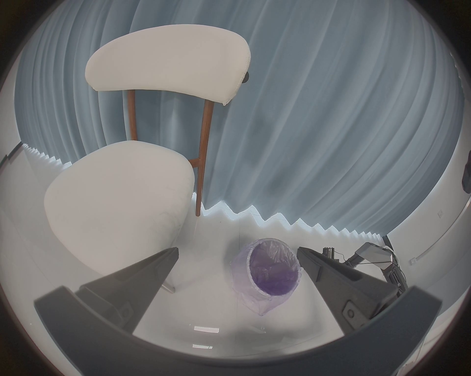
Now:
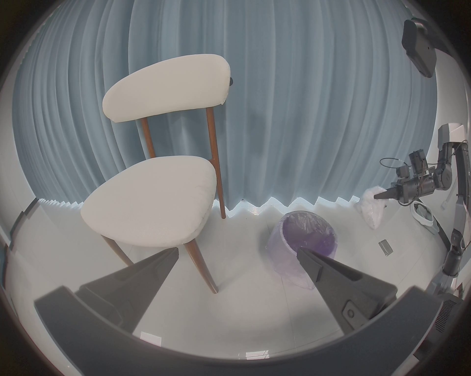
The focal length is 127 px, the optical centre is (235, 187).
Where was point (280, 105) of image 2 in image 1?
[294, 120]
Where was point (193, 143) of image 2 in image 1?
[183, 131]
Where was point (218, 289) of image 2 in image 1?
[175, 290]
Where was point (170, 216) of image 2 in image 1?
[127, 241]
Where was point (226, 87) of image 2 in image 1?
[237, 85]
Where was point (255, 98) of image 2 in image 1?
[269, 102]
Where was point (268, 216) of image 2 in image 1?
[243, 224]
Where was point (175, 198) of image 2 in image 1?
[136, 216]
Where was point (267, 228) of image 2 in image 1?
[238, 238]
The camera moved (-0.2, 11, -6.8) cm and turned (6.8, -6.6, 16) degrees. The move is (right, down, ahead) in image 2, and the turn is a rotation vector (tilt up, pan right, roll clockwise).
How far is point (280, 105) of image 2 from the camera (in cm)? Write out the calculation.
Same point in image 1: (294, 120)
Lens distortion: too large to triangulate
Estimated depth ≈ 52.1 cm
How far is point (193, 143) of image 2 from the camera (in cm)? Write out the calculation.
Same point in image 1: (183, 131)
Lens distortion: too large to triangulate
Estimated depth ≈ 61.1 cm
